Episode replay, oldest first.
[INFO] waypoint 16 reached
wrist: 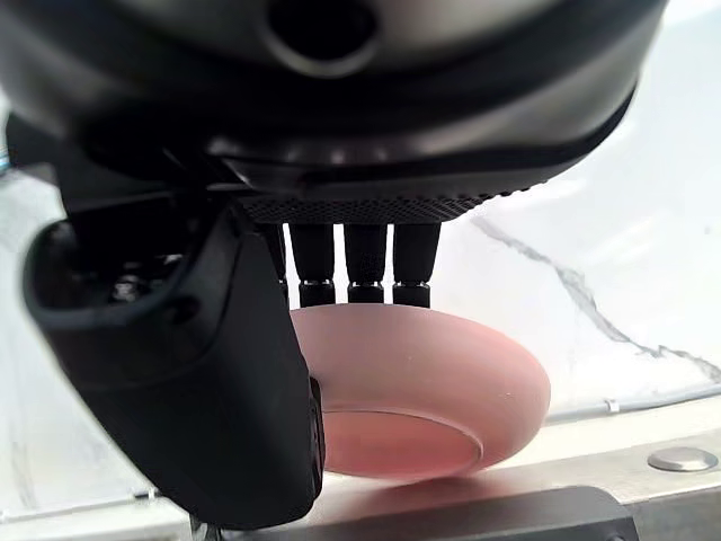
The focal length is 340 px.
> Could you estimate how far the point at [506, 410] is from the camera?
About 12.5 centimeters
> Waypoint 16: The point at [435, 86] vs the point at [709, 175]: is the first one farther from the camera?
No
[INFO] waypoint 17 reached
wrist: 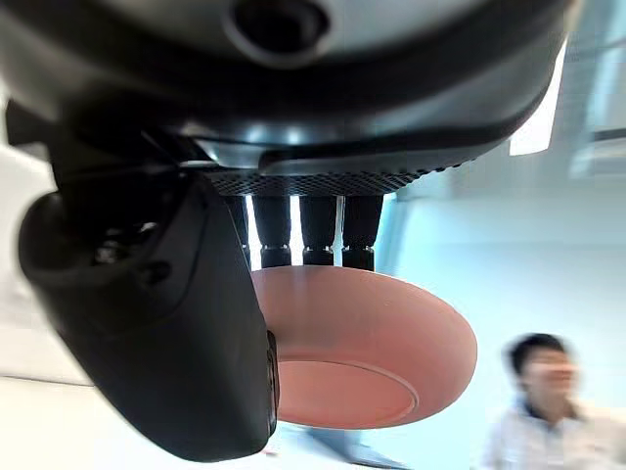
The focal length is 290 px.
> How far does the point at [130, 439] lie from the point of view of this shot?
About 49.0 centimeters
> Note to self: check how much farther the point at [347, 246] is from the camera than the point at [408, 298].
About 2.2 centimeters
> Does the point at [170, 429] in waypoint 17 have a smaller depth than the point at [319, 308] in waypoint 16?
Yes
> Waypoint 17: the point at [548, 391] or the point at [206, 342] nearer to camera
The point at [206, 342]
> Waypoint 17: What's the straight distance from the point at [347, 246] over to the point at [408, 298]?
About 3.8 centimeters
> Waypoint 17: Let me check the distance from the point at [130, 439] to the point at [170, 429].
About 57.5 centimeters
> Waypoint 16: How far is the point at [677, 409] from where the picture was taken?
About 26.9 centimeters
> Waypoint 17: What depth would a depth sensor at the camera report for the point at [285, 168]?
About 6.0 centimeters
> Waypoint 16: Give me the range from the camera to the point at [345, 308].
About 12.1 centimeters
